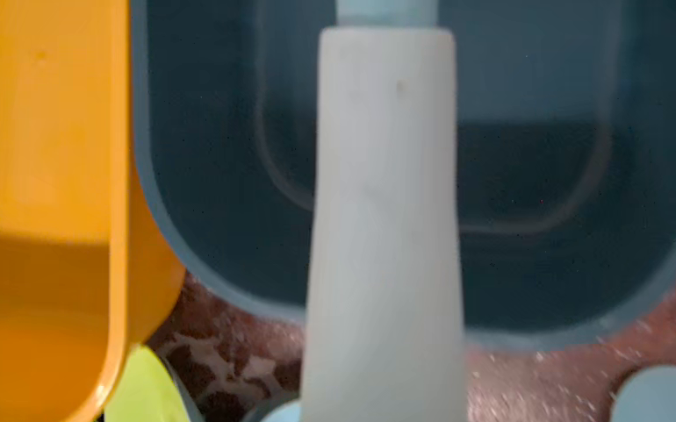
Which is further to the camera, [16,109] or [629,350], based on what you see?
[16,109]

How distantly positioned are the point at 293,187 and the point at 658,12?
146mm

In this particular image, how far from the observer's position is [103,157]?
0.264 m

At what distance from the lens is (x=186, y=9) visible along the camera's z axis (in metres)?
0.189

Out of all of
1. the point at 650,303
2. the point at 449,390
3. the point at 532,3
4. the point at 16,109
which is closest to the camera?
the point at 449,390

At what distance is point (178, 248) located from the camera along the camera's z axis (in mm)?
186

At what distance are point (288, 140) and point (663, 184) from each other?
5.28 inches

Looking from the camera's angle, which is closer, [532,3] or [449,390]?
[449,390]

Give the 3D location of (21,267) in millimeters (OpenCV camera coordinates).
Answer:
(-142, 21, 286)

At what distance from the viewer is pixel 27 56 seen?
0.263 meters

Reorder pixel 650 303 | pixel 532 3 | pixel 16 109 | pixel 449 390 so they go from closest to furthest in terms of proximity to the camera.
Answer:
pixel 449 390, pixel 650 303, pixel 532 3, pixel 16 109

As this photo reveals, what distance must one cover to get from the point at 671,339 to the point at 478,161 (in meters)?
0.095

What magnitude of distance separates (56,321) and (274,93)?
0.138m

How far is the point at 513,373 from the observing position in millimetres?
243

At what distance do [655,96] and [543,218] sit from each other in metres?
0.057

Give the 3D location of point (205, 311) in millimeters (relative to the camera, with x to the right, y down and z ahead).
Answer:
(-56, 39, 273)

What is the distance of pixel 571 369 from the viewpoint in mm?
237

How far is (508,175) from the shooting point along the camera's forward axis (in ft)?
0.722

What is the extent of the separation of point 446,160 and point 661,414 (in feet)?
0.634

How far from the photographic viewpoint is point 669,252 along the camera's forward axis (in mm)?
155

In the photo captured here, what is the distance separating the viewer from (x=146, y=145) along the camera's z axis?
0.181m

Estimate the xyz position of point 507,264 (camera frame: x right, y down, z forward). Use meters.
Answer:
(0.063, 0.017, 0.218)

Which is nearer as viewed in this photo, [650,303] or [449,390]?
[449,390]
